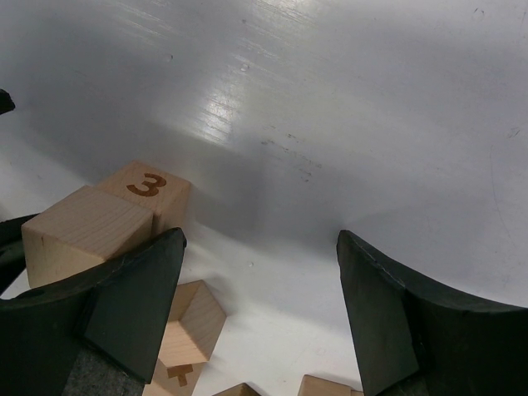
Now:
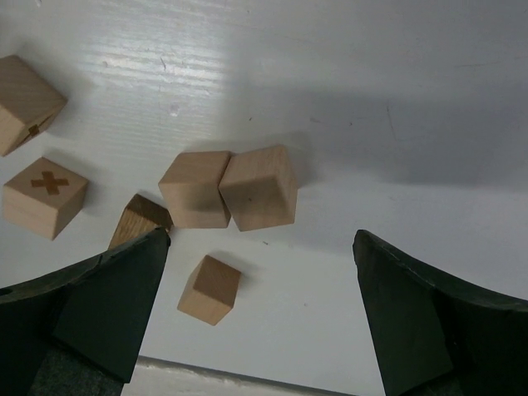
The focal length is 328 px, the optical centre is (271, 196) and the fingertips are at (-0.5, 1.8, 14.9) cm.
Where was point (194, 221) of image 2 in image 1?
out of view
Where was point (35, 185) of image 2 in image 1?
[170, 375]
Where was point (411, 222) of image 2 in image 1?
out of view
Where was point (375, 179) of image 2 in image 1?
out of view
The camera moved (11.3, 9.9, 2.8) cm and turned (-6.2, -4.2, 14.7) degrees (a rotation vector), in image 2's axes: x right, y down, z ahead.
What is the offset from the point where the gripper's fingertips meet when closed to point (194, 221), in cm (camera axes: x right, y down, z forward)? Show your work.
In image 1: out of view, so can't triangulate
Depth by eye ≈ 16.8 cm
Right of the camera = (x − centre x) × depth / focal length = (194 − 271) × 16.8 / 328 = -3.9 cm
Down from the camera = (y − centre y) × depth / focal length = (221 − 196) × 16.8 / 328 = 1.3 cm
From the fingertips = (right, down, depth) − fingertips = (-3.9, 1.3, 16.8) − (-0.5, 1.8, 14.9) = (-3.4, -0.5, 1.9) cm
Between the fingers? no
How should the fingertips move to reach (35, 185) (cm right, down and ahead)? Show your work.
In image 1: (170, 375)
Lens distortion: small
Without the rotation = (170, 375) rotated by (6.2, 4.2, -14.7) degrees = (241, 345)
Shift in x = 241 − 35 = 206 px
Pixels from centre = 241 − 271 = -30 px
Depth = (focal length × move right − pixels from centre × move ahead) / shift = (328 × 11.3 − (-30) × 2.8) / 206 = (3706.4 − (-84)) / 206 = 3790.4 / 206 = 18.4 cm
Right of the camera ≈ -13.4 cm
Down from the camera ≈ -0.6 cm
From the fingertips = (right, down, depth) − fingertips = (-13.4, -0.6, 18.4) − (-0.5, 1.8, 14.9) = (-12.9, -2.4, 3.5) cm
Between the fingers? no
